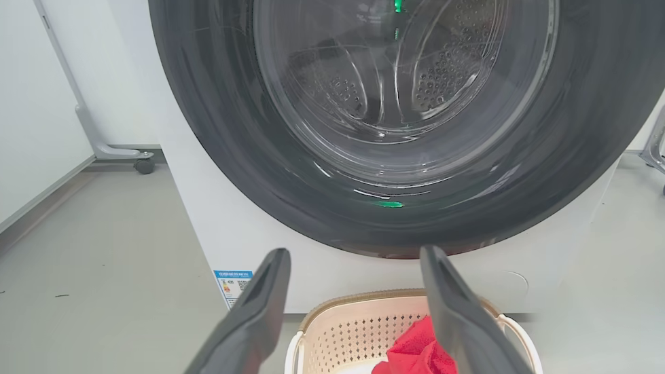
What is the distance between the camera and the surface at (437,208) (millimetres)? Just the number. 412
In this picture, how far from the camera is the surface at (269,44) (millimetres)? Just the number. 392
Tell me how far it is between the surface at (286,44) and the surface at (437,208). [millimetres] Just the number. 265
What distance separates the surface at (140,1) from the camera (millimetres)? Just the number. 370
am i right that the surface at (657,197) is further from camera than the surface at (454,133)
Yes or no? yes
